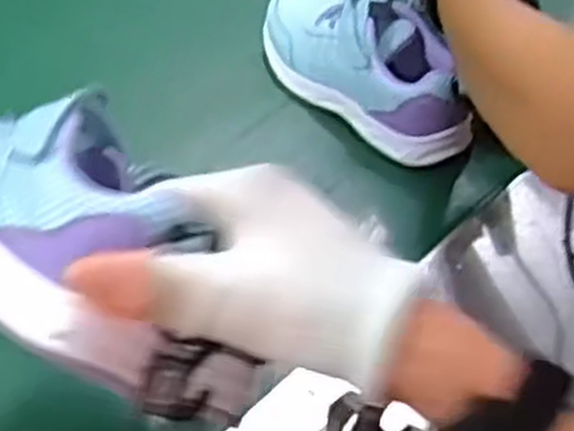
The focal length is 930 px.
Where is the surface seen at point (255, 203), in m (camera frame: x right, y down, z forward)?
(-0.012, -0.004, 0.344)

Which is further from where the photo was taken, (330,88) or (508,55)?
(330,88)

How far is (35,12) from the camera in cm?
89.2

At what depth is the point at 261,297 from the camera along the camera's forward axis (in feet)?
1.059

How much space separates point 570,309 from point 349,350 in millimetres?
292

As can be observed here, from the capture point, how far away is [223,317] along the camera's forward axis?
326mm

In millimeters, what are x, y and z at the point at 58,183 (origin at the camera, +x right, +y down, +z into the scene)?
(-89, -13, 356)

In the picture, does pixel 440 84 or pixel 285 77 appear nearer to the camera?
pixel 440 84

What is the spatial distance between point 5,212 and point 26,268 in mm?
28

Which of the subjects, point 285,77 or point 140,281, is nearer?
point 140,281

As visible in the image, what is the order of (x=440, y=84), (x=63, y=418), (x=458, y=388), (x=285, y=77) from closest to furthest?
(x=458, y=388), (x=63, y=418), (x=440, y=84), (x=285, y=77)

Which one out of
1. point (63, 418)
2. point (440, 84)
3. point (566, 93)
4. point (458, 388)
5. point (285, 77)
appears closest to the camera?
point (458, 388)

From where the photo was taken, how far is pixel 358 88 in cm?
69.5

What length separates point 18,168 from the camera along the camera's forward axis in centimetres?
36.5

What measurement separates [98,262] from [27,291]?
3.1 cm

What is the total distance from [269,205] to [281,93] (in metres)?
0.446

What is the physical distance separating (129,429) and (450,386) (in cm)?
27.9

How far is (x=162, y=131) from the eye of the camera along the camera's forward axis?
699 millimetres

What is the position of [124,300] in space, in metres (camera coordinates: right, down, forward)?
(-0.057, 0.030, 0.323)

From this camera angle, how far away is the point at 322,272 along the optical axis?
0.324 meters

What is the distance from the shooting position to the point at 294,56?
742 millimetres

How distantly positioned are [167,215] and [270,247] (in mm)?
43

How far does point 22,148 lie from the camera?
1.221 ft
